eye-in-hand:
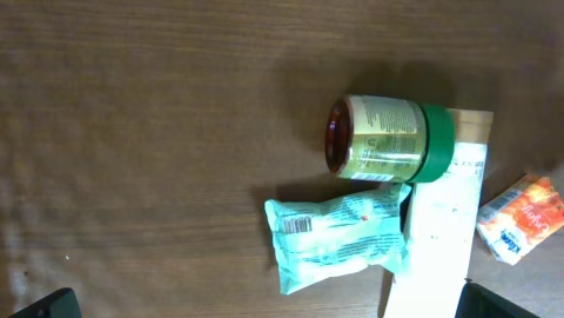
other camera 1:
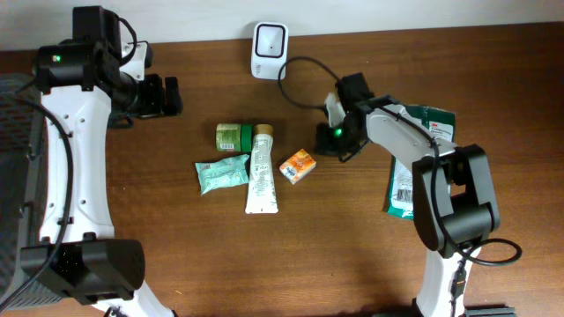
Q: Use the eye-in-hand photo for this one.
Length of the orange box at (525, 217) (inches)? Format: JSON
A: {"answer_in": 3.1}
